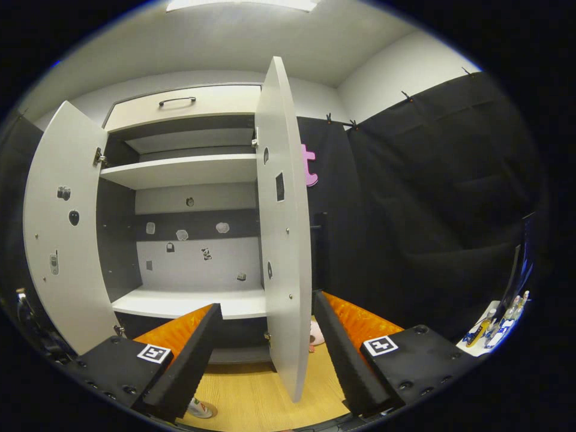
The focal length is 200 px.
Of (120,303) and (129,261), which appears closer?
(120,303)

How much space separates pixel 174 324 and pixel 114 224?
60.5 centimetres

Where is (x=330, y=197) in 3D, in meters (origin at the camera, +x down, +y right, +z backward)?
(-0.120, 0.248, -1.098)

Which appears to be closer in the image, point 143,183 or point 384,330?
point 384,330

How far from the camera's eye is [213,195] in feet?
2.316

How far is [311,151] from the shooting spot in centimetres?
111.6

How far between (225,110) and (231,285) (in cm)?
71.1

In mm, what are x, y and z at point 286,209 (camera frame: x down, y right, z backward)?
(-9, -2, -248)

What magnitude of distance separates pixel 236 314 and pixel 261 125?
0.546 m

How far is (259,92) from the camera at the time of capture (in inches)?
19.36

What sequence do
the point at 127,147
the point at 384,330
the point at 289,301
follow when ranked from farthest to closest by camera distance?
1. the point at 127,147
2. the point at 289,301
3. the point at 384,330

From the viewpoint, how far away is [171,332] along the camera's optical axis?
0.083 meters

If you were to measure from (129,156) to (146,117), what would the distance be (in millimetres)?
234

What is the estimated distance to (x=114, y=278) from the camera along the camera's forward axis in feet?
1.298

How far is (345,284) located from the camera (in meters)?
1.067

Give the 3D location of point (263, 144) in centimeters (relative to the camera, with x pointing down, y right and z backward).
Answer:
(-17.3, -4.9, -38.3)

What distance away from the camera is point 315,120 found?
1.156m

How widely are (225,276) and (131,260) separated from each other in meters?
0.389

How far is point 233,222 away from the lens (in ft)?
2.380

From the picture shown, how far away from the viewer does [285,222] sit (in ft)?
0.835

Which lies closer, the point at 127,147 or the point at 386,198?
the point at 127,147

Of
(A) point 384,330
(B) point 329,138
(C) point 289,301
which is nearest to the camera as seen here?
(A) point 384,330

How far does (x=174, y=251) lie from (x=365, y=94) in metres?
2.143
